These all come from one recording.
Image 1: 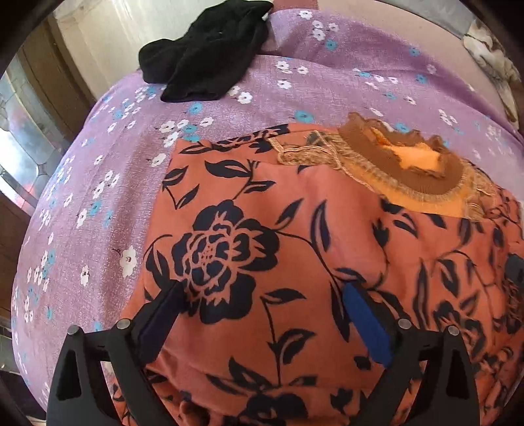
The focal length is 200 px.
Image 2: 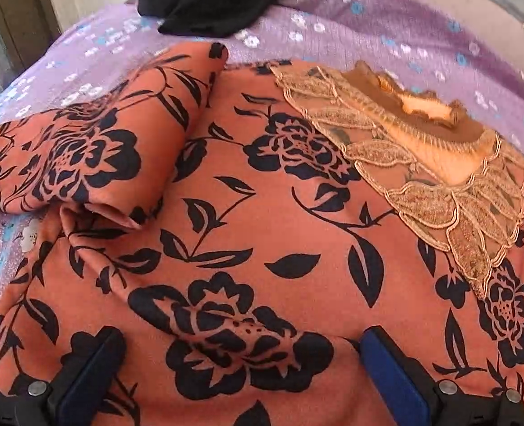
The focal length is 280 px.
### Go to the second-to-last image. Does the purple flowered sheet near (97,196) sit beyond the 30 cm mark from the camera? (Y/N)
N

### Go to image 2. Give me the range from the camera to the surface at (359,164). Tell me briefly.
Depth: 16.5 cm.

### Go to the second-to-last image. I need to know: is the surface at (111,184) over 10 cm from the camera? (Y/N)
Y

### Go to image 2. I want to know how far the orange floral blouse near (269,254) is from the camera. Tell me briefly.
Approximately 12.2 cm.

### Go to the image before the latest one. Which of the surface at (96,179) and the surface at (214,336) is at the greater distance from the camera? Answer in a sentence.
My answer is the surface at (96,179).

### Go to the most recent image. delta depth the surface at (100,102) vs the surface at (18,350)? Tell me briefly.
Just about 12.1 cm.

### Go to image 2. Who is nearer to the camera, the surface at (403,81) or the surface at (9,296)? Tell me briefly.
The surface at (9,296), it seems.

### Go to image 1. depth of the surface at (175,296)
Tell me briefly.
Roughly 9.6 cm.

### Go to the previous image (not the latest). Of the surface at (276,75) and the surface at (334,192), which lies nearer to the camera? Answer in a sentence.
The surface at (334,192) is the nearer one.

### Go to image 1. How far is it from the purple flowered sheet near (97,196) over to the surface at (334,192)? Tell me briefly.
Close to 26.7 cm.

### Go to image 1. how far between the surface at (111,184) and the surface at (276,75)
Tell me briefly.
approx 29.1 cm

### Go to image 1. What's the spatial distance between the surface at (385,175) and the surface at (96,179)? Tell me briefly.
Straight line: 35.1 cm.

